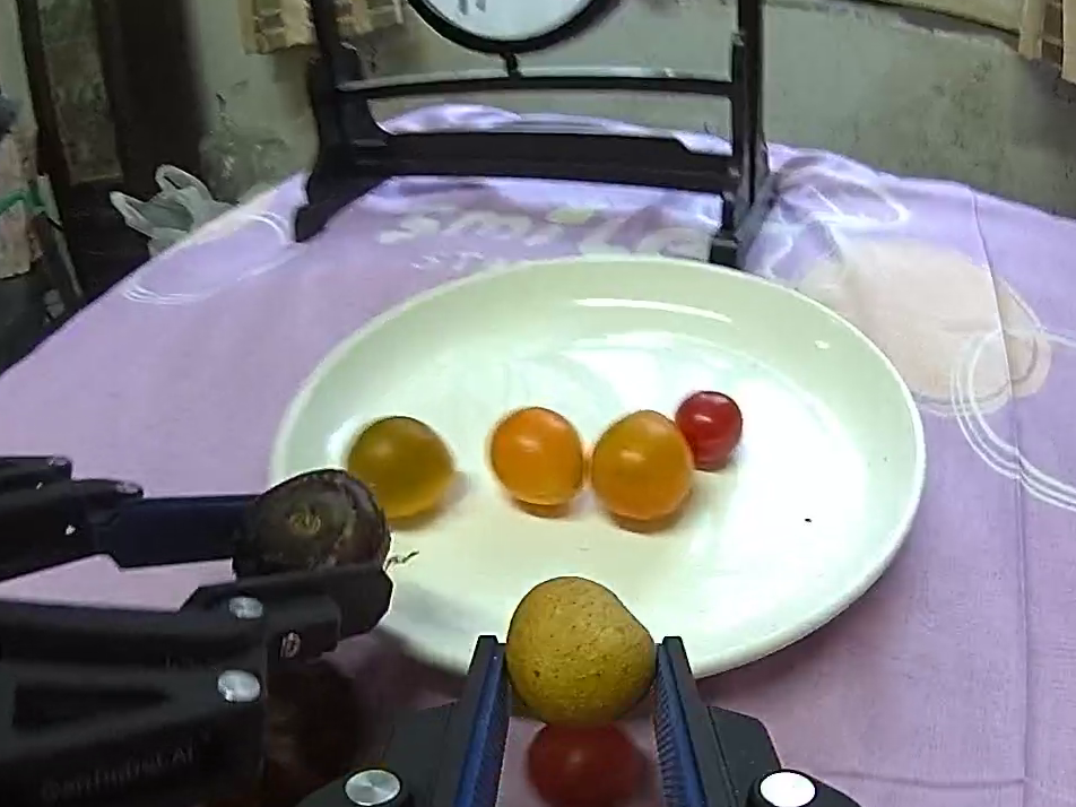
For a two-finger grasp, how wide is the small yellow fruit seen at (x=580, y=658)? Approx. 2.4 centimeters
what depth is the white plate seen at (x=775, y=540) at Approx. 24.5 centimeters
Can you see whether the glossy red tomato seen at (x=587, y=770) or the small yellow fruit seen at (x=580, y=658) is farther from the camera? The glossy red tomato
